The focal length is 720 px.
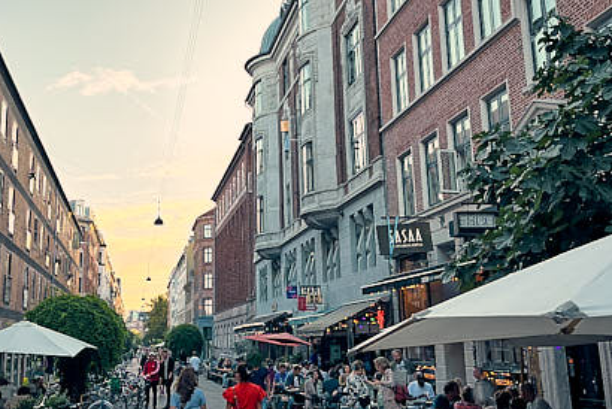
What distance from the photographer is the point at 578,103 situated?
29.9 feet

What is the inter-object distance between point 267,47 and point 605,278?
46.2 meters

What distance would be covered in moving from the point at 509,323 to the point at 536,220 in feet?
5.88

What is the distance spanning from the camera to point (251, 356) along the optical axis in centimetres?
3596

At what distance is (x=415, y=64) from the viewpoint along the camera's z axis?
23266mm

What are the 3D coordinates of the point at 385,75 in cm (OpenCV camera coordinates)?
(280, -457, 2567)

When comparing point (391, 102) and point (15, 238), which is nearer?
point (391, 102)

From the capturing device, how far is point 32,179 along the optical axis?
139 ft

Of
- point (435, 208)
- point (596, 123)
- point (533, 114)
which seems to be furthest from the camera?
point (435, 208)

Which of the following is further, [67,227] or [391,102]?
[67,227]

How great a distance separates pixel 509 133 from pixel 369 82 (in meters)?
17.7

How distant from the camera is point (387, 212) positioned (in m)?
25.2

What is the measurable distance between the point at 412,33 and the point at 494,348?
412 inches

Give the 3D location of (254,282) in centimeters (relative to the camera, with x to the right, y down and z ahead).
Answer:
(-411, 619, 5668)

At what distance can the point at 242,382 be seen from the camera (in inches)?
428

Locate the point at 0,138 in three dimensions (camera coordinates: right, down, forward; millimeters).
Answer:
(-14219, -3095, 32331)

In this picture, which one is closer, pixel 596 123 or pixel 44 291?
pixel 596 123

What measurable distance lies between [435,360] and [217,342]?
58.6 meters

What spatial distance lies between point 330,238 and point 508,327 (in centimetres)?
2543

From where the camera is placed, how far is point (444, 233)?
2038cm

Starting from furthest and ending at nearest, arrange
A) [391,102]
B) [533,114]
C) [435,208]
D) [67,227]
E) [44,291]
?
1. [67,227]
2. [44,291]
3. [391,102]
4. [435,208]
5. [533,114]

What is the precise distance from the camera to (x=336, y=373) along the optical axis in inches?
873

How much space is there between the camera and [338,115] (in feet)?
105
